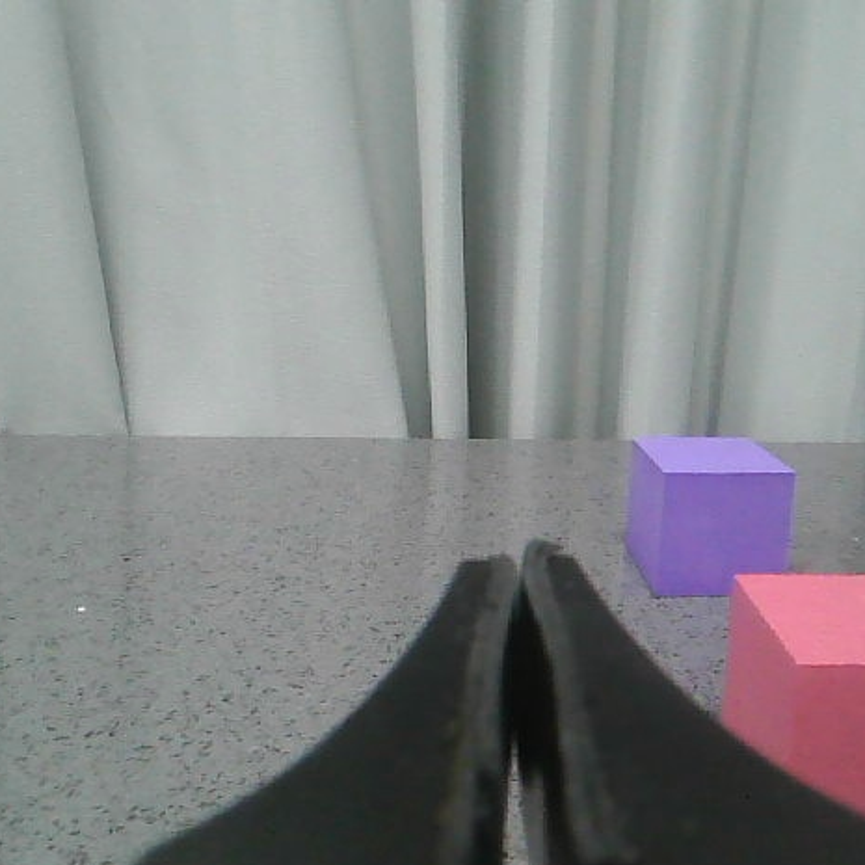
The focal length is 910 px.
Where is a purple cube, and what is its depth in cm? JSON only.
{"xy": [709, 497], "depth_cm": 40.8}
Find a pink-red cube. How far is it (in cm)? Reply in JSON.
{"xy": [862, 687], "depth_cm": 24.5}
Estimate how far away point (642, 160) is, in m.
0.65
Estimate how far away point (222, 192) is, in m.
0.63
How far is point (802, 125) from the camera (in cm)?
65.4
